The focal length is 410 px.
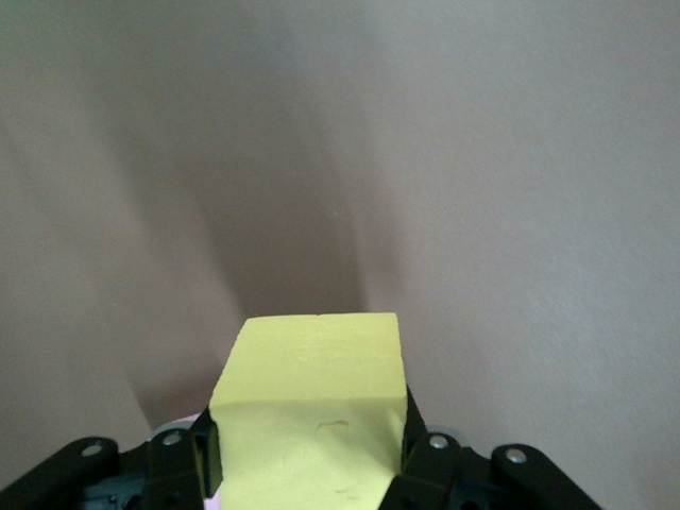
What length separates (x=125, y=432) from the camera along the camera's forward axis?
0.915 ft

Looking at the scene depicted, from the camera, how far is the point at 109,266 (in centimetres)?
25.4

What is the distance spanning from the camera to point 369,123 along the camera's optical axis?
0.680 feet

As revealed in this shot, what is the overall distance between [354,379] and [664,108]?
183mm

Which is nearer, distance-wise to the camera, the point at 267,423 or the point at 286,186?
the point at 267,423

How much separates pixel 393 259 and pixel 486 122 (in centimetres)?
8.1

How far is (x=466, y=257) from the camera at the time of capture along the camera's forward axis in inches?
8.32

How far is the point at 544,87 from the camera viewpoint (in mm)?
189

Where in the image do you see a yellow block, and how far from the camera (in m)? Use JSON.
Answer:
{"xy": [312, 393], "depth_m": 0.119}

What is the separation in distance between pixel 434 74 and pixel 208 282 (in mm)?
166

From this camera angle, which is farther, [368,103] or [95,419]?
[95,419]

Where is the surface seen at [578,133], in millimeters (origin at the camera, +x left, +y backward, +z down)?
(-109, -190, -59)

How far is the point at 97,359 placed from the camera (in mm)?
271

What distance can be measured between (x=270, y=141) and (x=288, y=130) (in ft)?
0.04

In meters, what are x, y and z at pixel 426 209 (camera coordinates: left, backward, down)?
(-0.042, -0.210, -0.025)

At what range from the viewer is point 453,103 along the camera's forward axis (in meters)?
0.20

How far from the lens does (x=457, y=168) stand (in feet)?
0.67

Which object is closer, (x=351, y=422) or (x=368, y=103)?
(x=351, y=422)
